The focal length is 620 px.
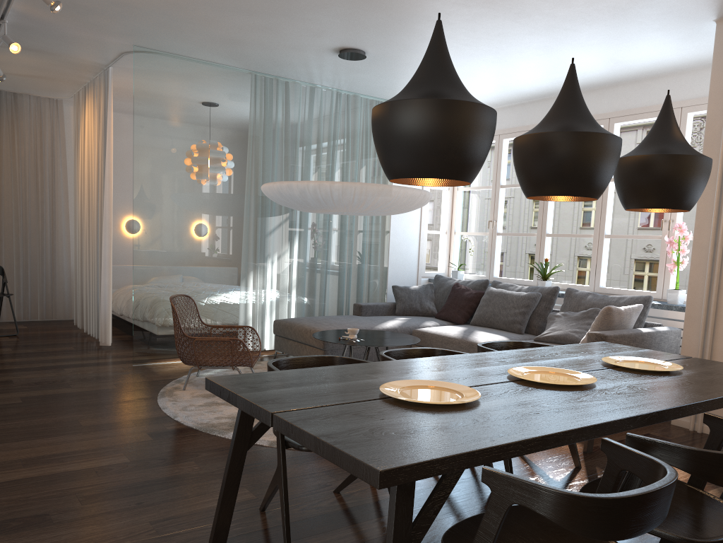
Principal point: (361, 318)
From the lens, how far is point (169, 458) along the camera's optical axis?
3.37 metres

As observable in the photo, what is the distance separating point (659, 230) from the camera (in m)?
58.0

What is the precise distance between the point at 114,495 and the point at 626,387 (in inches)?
89.9

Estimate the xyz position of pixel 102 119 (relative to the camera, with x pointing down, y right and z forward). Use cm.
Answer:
(-197, -257, 620)

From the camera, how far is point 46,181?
7717 millimetres

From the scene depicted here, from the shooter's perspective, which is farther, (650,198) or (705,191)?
(705,191)

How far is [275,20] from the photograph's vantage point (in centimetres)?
459

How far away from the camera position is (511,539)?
173cm

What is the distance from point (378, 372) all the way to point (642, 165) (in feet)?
4.85

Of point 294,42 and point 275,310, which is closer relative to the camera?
point 294,42

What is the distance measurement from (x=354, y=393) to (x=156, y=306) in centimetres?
402

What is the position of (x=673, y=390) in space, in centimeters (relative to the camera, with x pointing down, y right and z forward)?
(28, 124, 247)

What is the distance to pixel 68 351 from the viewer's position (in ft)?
20.3

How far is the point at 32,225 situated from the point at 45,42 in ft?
9.71

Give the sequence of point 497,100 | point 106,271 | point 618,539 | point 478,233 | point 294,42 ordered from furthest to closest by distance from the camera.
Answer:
point 478,233 → point 497,100 → point 106,271 → point 294,42 → point 618,539

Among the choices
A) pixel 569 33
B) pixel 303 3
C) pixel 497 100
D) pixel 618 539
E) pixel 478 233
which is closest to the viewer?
pixel 618 539

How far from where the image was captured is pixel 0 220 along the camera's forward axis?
746 centimetres

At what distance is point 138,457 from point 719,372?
295 cm

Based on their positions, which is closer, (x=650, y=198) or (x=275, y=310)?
(x=650, y=198)

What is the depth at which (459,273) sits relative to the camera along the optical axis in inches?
287

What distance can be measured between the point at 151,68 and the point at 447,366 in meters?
4.23

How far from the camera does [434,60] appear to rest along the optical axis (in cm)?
199

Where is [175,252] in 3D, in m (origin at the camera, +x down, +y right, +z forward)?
(-0.61, -1.72, 5.77)
